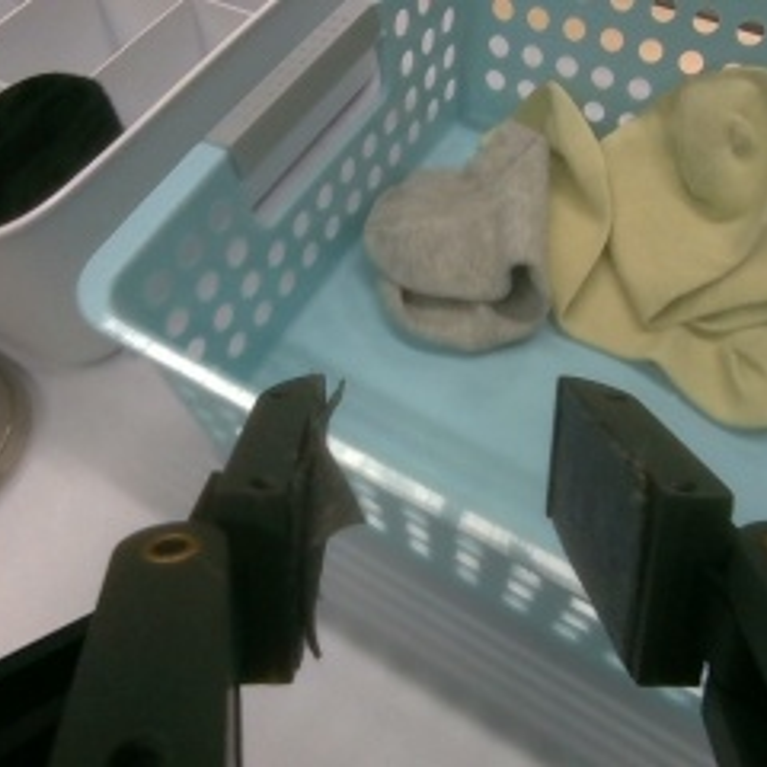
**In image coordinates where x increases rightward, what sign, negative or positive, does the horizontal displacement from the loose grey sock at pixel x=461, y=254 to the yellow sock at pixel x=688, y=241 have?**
positive

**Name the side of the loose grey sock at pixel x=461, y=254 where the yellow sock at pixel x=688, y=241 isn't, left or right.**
left

